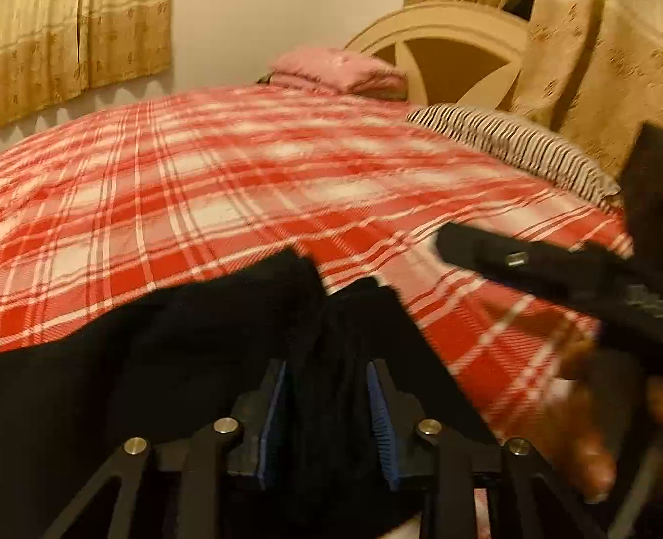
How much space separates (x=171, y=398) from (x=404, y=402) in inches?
4.20

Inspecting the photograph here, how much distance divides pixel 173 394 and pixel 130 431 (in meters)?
0.030

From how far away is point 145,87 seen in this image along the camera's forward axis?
154.9cm

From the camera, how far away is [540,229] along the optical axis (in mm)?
311

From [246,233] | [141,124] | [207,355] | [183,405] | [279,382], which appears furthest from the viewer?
[141,124]

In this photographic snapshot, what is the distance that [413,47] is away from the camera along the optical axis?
1.104 metres

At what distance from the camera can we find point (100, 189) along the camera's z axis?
332mm

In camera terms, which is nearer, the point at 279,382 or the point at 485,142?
the point at 279,382

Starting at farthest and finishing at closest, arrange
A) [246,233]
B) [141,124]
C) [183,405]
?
[141,124] → [246,233] → [183,405]

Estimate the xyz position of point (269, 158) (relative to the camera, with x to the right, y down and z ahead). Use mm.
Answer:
(-93, -170, 437)

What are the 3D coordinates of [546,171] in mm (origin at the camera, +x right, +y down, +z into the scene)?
(505, -239, 567)

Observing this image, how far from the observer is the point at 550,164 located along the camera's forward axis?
0.558m

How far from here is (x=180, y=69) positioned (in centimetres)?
160.3

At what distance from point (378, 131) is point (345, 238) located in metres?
0.474

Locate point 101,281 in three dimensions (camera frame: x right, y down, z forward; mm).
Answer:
(-195, 7, 207)

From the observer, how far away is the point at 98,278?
8.22 inches

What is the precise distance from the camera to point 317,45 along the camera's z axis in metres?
1.701

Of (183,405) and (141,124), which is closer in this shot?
(183,405)

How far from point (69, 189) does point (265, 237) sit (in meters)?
0.360

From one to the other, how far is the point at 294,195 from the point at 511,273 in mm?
283

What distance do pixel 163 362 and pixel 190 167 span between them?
0.338 m

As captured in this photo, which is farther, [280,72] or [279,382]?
[280,72]

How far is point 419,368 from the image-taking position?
0.157 m
